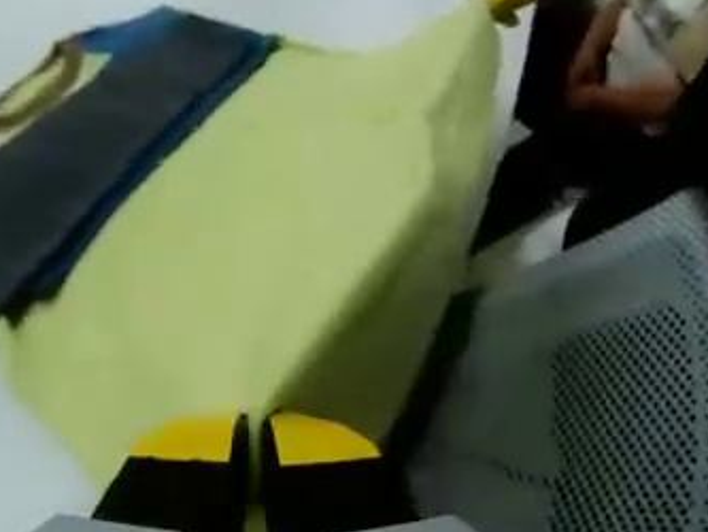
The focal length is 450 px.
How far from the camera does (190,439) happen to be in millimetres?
93

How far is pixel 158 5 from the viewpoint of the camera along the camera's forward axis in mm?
389

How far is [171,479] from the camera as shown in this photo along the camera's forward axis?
0.078m

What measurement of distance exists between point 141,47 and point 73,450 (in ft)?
1.093

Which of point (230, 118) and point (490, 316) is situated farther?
point (230, 118)

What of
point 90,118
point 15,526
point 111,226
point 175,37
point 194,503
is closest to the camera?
point 194,503

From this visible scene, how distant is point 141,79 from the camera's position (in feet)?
1.022

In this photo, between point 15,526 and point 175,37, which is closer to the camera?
point 15,526

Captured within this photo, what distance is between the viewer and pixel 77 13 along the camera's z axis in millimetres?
371

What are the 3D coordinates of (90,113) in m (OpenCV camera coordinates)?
(-0.197, -0.115, 0.286)

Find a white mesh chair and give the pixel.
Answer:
(615, 424)

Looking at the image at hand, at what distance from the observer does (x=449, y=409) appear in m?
0.229

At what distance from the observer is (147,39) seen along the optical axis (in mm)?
343

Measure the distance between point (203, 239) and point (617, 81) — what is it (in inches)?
38.80

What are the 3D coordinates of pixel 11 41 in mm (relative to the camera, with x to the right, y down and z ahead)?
(-358, -242, 337)

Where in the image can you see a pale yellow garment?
[275, 233]

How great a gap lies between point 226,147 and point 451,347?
18.7 cm

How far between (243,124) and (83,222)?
0.127 m

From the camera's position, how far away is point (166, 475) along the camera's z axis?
3.11 inches
